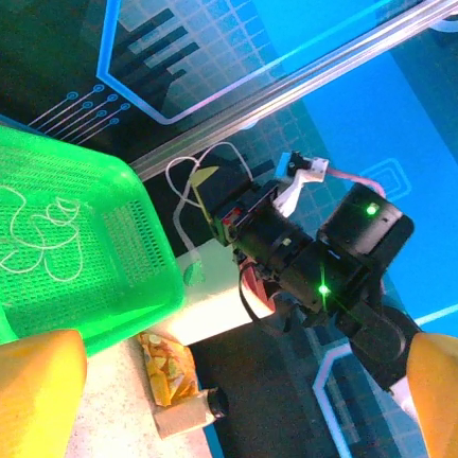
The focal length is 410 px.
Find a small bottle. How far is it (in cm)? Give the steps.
Pixel: (198, 410)
Endpoints: (156, 429), (225, 398)
Size in pixels = √((225 - 156)² + (429 - 398)²) = 76 px
Real size ≈ 11.4 cm
Depth = focal length · real size / size in pixels = 410 · 11.4 / 76 = 61.5 cm
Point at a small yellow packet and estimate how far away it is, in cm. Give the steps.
Pixel: (170, 363)
Endpoints: (163, 338), (178, 400)
Size in pixels = √((178 - 163)² + (400 - 338)²) = 64 px
Real size ≈ 9.6 cm
Depth = focal length · real size / size in pixels = 410 · 9.6 / 64 = 61.5 cm
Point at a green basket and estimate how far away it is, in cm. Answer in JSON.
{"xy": [127, 285], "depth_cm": 68.3}
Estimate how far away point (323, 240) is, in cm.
39.0
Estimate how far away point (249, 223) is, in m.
0.406
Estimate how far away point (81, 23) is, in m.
0.543
